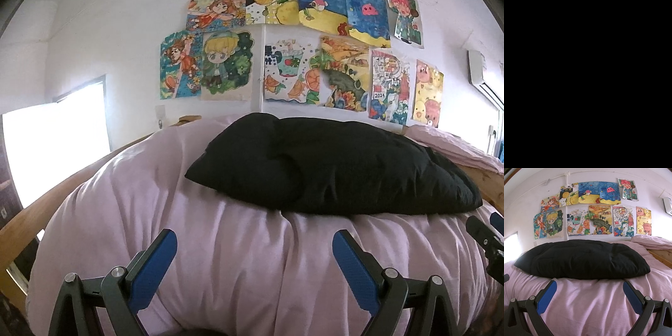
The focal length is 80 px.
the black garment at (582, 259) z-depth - 20 cm
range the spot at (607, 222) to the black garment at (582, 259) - 75 cm
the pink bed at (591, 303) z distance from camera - 13 cm
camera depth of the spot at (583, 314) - 11 cm
